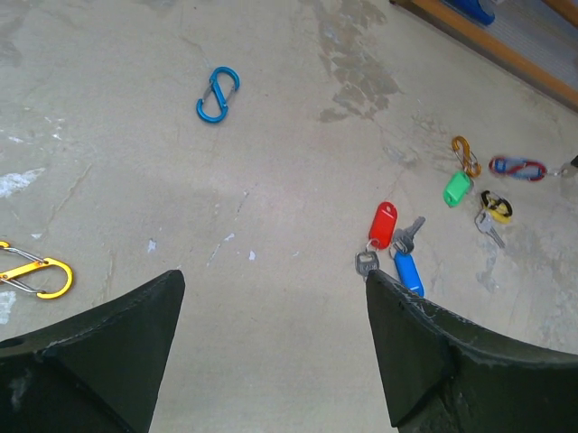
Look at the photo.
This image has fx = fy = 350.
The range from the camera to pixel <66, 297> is 8.1 inches.
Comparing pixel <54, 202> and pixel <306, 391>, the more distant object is pixel <306, 391>.
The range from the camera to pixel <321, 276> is 11.3 inches.
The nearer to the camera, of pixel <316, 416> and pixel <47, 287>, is pixel <47, 287>.
